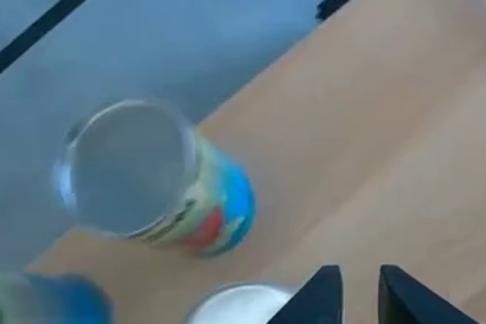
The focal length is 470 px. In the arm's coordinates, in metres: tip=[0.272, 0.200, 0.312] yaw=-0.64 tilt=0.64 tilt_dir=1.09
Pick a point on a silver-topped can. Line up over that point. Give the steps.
Silver-topped can: pixel (153, 189)
Where the gripper would land: (367, 318)
Error right in the picture ≈ -0.092 m
Error up in the picture ≈ 0.053 m
Picture right, in the arm's axes = (cos(yaw), sin(yaw)) = (cos(-0.64), sin(-0.64)) = (0.802, -0.597)
Picture up, in the arm's axes = (-sin(yaw), cos(yaw)) = (0.597, 0.802)
Move = error right * picture right + error up * picture up = -0.092 * (0.802, -0.597) + 0.053 * (0.597, 0.802) = (-0.042, 0.097) m
Goal = tip + move = (0.272, 0.200) + (-0.042, 0.097) = (0.230, 0.297) m
Distance to move = sqrt((-0.042)^2 + 0.097^2) = 0.106 m
Lined up before moving (within 0.02 m)? 0.106 >= 0.02, so no
